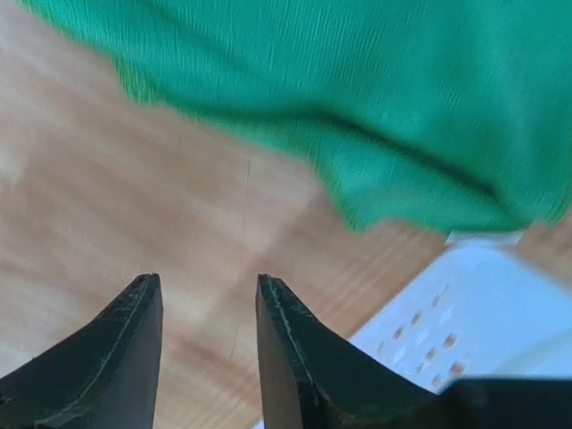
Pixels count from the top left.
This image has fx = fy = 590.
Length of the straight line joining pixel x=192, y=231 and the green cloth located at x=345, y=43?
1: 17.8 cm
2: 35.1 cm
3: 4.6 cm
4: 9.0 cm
4: 9.0 cm
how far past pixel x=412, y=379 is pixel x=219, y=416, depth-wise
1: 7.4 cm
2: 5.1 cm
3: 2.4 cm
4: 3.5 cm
2: 5.1 cm
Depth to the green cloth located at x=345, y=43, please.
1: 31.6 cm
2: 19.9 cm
2: 19.9 cm
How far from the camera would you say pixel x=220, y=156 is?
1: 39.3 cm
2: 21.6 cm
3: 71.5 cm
2: 21.6 cm
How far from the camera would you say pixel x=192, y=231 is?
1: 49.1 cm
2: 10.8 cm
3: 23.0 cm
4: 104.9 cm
3: 23.0 cm
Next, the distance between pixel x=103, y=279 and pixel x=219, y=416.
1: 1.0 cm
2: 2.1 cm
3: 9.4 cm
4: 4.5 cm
3: 9.4 cm
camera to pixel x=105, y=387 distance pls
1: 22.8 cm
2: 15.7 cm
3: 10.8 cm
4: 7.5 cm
4: 7.5 cm
